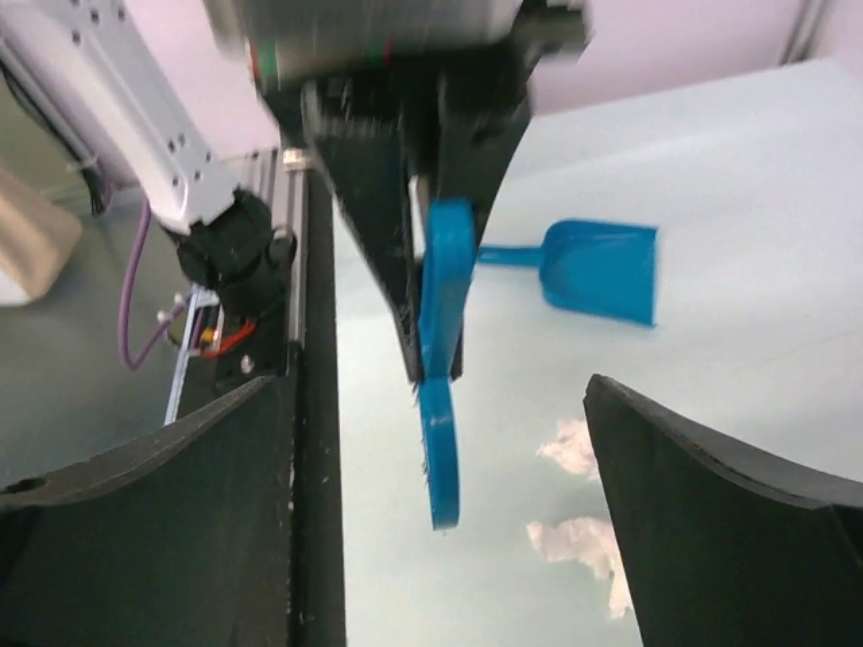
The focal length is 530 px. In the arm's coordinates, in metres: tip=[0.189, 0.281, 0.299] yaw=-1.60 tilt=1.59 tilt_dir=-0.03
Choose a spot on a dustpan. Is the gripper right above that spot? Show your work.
Dustpan: pixel (598, 266)
Where the gripper would land: (478, 607)
Offset right in the picture ~ 0.142 m
Offset up in the picture ~ 0.312 m
Picture right, in the arm's axes = (cos(yaw), sin(yaw)) = (cos(-1.60), sin(-1.60)) = (-0.029, -1.000)
Picture up, in the arm's axes = (-sin(yaw), cos(yaw)) = (1.000, -0.029)
Move = offset right * picture right + offset up * picture up = 0.142 * (-0.029, -1.000) + 0.312 * (1.000, -0.029) = (0.308, -0.151) m
Target = tip + move = (0.189, 0.281) + (0.308, -0.151) = (0.497, 0.130) m
Length of the move = sqrt(0.308**2 + (-0.151)**2) = 0.343 m
Lined up (within 0.02 m)? 0.343 >= 0.02, so no
